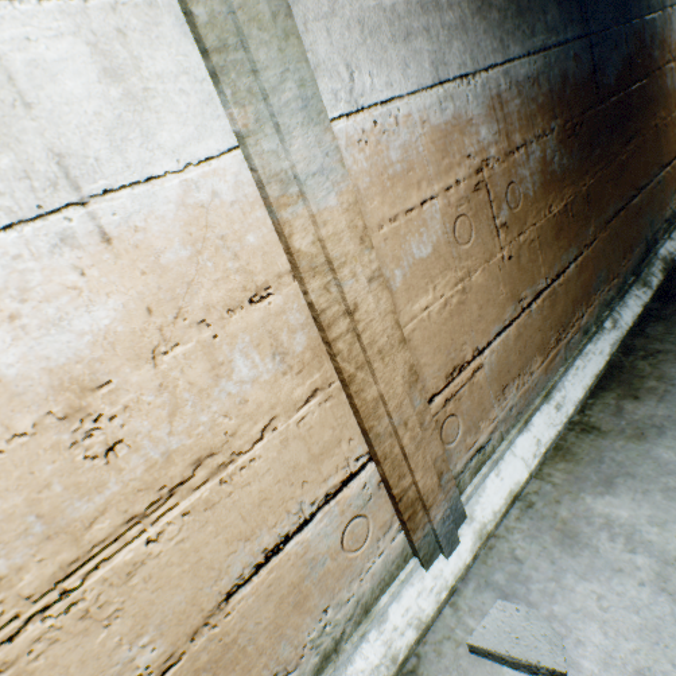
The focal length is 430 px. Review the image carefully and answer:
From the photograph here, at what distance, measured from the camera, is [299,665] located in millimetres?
1309

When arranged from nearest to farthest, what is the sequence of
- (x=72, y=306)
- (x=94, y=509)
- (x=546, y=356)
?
(x=72, y=306) → (x=94, y=509) → (x=546, y=356)

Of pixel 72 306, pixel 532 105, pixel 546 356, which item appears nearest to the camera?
pixel 72 306

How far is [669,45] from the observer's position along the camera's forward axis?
2.69 metres

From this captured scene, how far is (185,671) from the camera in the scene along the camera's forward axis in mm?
1095

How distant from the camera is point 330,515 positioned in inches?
51.7

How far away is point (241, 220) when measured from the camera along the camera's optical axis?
1031mm

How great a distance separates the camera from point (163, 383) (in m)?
0.97

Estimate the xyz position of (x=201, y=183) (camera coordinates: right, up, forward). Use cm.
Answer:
(-31, 35, 96)

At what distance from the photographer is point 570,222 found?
205cm

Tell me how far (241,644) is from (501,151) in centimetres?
183

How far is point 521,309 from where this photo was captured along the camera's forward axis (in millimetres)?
1851

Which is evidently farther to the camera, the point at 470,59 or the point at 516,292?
the point at 516,292

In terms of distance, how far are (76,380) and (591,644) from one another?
61.2 inches

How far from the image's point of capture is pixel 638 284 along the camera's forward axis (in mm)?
2617

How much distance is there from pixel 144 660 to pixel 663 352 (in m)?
2.52

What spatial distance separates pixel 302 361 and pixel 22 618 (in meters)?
0.74

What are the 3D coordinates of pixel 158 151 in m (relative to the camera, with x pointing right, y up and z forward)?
(-0.38, 0.40, 0.90)

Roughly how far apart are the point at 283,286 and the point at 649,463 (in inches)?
64.3

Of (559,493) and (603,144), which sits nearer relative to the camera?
(559,493)

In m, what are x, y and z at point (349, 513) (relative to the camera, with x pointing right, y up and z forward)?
(0.04, -0.53, 1.36)

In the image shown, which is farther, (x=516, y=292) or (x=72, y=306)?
(x=516, y=292)

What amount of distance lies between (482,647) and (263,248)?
134cm
